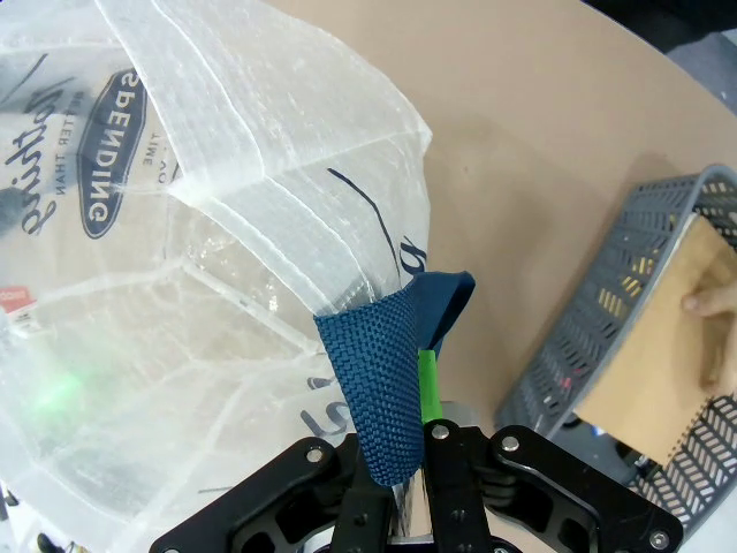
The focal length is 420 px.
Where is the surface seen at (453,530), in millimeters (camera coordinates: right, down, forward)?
(15, 47, 69)

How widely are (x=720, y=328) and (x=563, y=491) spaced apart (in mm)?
335

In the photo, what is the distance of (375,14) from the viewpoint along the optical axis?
331 mm

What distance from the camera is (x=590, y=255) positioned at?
342 mm

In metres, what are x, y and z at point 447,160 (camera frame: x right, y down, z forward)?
(0.062, -0.106, 0.347)

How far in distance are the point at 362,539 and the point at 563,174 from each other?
34.5 centimetres

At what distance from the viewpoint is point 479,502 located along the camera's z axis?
0.249ft

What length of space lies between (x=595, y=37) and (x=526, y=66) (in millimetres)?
81

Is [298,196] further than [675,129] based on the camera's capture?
No

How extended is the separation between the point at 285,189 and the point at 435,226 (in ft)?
0.917

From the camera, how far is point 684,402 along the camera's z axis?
0.974ft

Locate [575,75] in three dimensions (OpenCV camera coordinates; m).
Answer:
(0.180, -0.187, 0.315)

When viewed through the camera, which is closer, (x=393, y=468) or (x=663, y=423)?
(x=393, y=468)

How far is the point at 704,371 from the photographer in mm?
290

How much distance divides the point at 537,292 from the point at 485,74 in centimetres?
19.9

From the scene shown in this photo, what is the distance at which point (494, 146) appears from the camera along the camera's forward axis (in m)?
0.339

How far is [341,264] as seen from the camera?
9.1 centimetres

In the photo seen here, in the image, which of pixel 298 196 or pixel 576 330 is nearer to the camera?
pixel 298 196

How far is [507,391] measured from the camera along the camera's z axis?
372 millimetres

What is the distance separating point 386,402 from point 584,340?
0.776 feet

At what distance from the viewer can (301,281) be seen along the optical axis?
0.280ft
